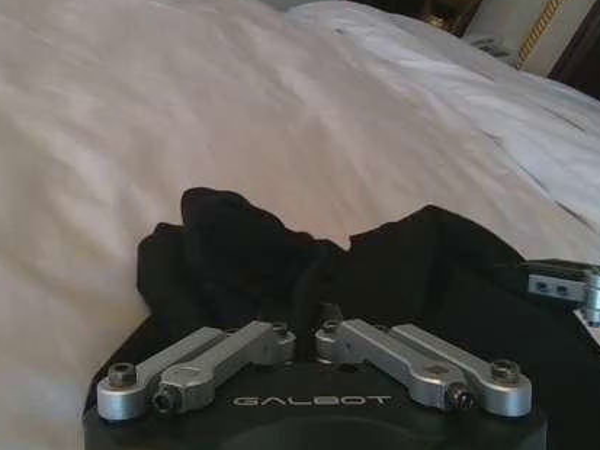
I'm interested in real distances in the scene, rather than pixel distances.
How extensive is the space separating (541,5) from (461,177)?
1.86 m

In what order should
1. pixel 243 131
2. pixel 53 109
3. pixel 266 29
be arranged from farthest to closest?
pixel 266 29 → pixel 243 131 → pixel 53 109

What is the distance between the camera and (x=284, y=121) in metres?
0.58

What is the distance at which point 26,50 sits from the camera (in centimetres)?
45.1

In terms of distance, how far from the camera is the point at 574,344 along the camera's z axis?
0.28 meters

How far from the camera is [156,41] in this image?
0.62 metres

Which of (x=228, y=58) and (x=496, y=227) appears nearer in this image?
(x=496, y=227)

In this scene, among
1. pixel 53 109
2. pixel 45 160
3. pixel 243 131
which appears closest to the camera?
pixel 45 160

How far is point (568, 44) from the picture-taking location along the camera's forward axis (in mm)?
1992

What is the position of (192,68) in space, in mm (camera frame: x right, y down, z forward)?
(-115, -168, 599)

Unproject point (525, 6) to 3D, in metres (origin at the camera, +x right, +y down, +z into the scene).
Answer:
(0.883, -0.859, 2.238)

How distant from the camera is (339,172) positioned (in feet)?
1.74

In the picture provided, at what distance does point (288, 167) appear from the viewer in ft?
1.59

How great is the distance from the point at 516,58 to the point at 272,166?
205.2cm

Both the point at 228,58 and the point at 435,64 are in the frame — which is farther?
the point at 435,64

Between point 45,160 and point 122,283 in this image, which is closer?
point 122,283

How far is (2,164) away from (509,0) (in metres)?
2.42

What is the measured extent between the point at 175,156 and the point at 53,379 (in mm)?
228

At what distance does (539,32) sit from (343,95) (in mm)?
1755

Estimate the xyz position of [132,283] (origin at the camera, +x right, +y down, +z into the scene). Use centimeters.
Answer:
(-8.3, 2.9, 28.1)

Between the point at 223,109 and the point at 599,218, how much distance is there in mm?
537

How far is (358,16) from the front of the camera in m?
1.36

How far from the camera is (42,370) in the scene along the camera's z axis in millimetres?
214
